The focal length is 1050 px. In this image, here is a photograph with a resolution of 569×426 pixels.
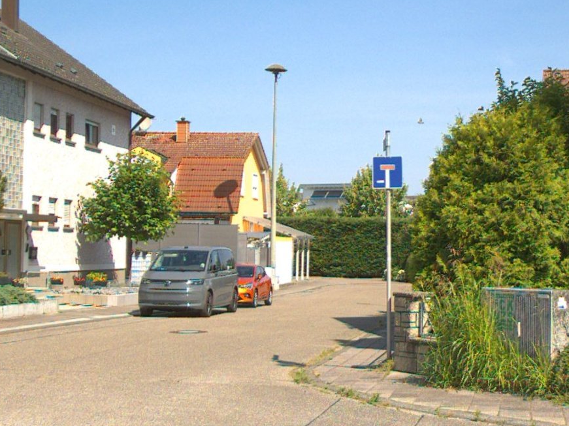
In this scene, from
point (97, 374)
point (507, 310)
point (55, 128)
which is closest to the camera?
point (507, 310)

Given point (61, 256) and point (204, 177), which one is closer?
point (61, 256)

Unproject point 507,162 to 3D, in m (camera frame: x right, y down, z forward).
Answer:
(3.68, -0.79, 17.24)

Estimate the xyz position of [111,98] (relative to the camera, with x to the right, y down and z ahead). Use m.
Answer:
(-6.17, -3.89, 38.36)

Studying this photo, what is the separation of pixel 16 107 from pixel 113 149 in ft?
26.7

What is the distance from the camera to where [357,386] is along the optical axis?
41.0 feet

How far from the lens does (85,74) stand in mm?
41588

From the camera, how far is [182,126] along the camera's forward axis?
63.0 metres

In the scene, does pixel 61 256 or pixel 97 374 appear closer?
pixel 97 374

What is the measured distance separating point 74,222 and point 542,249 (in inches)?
904

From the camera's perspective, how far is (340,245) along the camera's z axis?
76.2m

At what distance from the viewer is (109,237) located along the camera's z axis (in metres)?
36.2

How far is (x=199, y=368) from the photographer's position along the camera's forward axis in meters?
14.7

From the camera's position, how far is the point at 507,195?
1699 cm

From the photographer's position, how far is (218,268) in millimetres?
29553

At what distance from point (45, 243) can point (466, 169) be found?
2002 centimetres

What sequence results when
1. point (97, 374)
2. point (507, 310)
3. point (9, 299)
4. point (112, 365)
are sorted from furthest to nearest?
point (9, 299) > point (112, 365) > point (97, 374) > point (507, 310)

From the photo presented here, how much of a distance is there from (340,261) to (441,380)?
6418 centimetres

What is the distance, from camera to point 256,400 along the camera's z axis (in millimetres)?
11323

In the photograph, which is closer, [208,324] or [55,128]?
[208,324]

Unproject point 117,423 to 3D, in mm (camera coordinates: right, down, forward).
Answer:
(-1517, 1831, 9726)

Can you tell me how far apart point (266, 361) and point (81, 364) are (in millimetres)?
2944

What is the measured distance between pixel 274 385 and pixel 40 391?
9.19 feet
